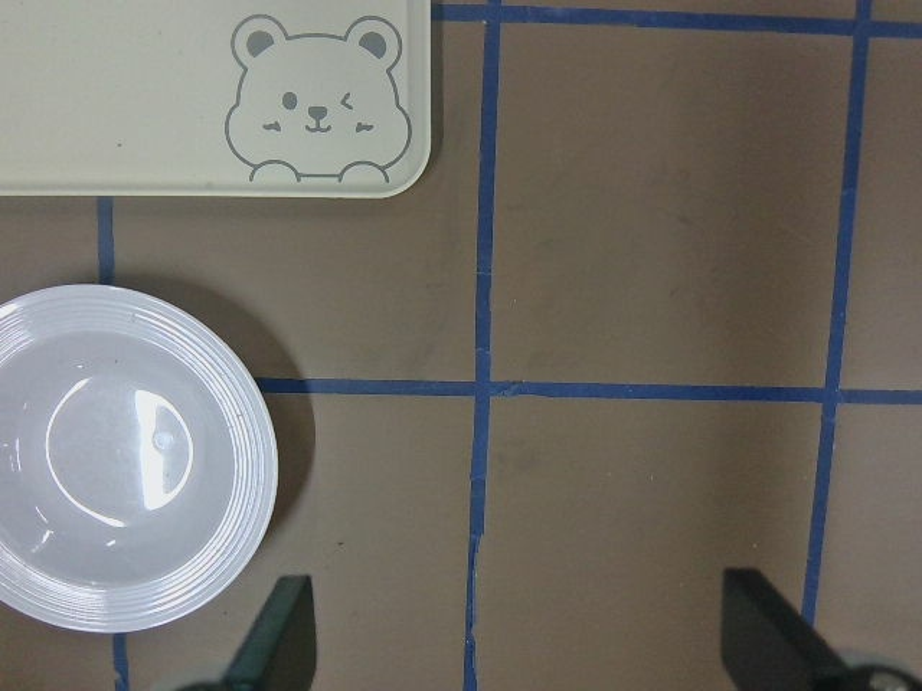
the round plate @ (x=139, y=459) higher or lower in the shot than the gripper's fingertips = higher
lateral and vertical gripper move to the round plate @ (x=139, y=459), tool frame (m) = 0.228 left; 0.049 down
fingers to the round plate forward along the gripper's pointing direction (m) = 0.279
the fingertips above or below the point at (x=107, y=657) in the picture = above
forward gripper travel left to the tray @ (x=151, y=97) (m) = 0.278
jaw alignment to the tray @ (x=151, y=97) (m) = 0.207 left; 0.183 up
